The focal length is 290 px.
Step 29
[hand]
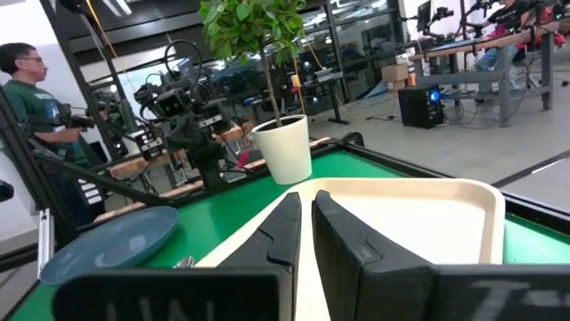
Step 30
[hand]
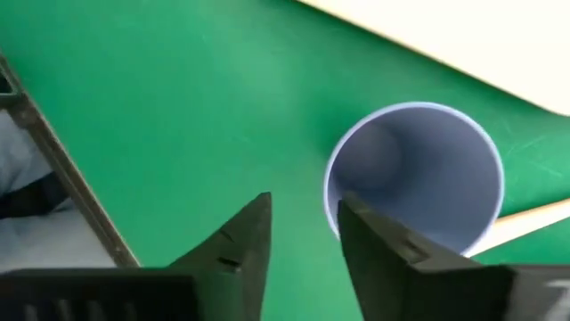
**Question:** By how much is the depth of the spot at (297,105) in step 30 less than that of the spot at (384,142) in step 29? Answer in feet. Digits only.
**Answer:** 11

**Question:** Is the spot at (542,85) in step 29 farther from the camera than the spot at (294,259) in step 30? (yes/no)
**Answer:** yes

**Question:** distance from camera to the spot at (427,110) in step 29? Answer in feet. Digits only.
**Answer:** 11

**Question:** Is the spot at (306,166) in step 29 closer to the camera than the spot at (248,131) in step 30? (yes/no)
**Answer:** no

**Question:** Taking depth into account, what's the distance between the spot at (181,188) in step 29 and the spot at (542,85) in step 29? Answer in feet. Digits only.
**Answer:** 12

